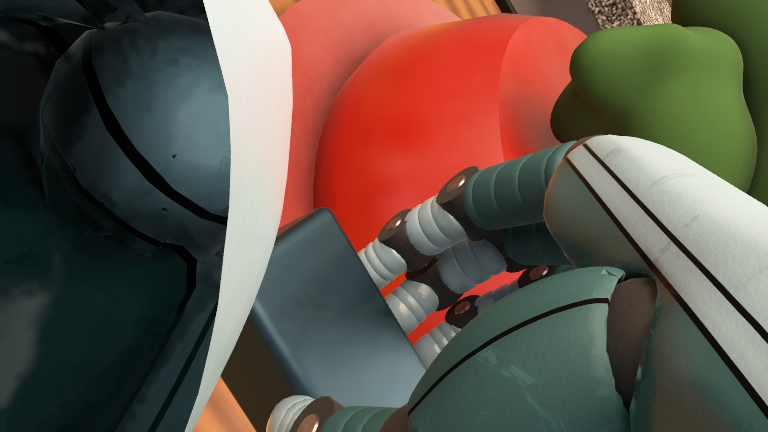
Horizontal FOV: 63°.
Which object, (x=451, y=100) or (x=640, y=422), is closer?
(x=640, y=422)

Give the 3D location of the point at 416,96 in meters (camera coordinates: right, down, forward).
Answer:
(0.024, -0.088, 0.464)

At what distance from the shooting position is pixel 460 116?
43.8cm

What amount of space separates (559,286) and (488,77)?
389mm

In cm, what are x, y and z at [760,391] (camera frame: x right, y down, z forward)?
(3.5, 1.6, 5.8)

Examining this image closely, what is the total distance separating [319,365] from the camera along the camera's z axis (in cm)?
14.3

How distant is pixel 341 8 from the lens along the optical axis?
591 mm

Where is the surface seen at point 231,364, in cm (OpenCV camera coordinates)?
(-3.6, 3.5, 14.8)

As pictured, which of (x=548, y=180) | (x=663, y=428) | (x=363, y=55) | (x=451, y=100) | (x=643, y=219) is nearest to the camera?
(x=663, y=428)

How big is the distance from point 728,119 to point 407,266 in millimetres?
290

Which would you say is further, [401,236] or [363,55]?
[363,55]

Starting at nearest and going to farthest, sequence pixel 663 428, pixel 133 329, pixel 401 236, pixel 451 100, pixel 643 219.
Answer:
1. pixel 133 329
2. pixel 663 428
3. pixel 643 219
4. pixel 401 236
5. pixel 451 100

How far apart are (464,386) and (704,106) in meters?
0.346

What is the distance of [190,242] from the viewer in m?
0.042

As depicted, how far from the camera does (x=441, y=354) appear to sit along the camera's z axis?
9.3cm

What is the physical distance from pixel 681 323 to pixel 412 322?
10.4 cm

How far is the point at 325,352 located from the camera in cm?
14.5

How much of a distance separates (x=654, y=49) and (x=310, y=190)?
10.20 inches

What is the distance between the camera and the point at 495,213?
0.140 meters

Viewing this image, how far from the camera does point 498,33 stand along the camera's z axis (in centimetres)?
49.4

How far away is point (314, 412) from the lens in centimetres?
12.2

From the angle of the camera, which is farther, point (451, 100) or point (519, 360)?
point (451, 100)

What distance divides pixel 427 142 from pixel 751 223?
0.365 meters
